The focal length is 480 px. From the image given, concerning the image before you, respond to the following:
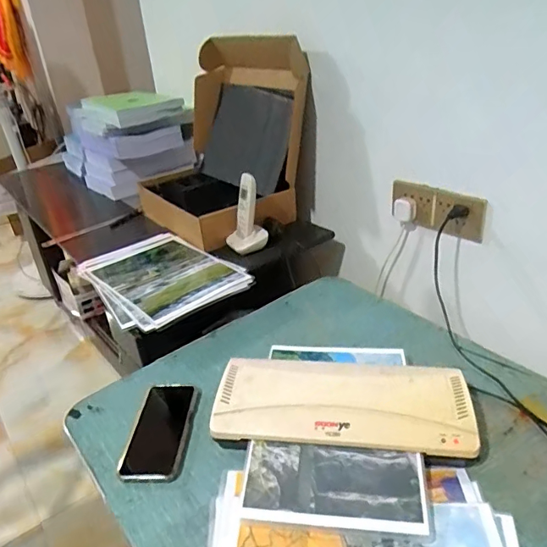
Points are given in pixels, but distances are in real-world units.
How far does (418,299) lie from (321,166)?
404 mm

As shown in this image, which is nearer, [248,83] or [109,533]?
[109,533]

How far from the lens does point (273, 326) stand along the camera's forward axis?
885 mm

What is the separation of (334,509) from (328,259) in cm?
66.9

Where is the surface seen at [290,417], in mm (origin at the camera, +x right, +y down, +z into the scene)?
(23, 189, 624)

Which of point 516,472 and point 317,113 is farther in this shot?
point 317,113

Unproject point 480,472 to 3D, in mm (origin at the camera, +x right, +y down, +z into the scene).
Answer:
(258, 249, 595)

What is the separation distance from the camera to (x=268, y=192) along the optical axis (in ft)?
3.751

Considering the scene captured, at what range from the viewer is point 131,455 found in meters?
0.636

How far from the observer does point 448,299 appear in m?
0.974

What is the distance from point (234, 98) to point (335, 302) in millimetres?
697

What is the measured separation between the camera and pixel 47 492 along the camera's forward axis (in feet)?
3.706

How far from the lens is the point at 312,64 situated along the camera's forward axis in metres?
1.035

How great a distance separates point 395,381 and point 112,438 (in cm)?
40.8

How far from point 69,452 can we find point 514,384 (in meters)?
1.062

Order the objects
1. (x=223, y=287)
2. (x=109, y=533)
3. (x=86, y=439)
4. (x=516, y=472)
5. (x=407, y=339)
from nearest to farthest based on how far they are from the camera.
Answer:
(x=516, y=472) → (x=86, y=439) → (x=407, y=339) → (x=223, y=287) → (x=109, y=533)

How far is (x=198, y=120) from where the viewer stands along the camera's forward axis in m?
1.408

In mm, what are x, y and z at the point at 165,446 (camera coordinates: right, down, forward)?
(-144, 231, 634)

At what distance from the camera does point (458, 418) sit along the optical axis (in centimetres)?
59.8

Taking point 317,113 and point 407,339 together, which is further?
point 317,113

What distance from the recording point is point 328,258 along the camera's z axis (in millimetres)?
1143

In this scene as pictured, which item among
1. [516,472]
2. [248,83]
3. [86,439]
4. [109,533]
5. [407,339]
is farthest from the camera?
[248,83]

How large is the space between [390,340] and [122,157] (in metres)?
1.018
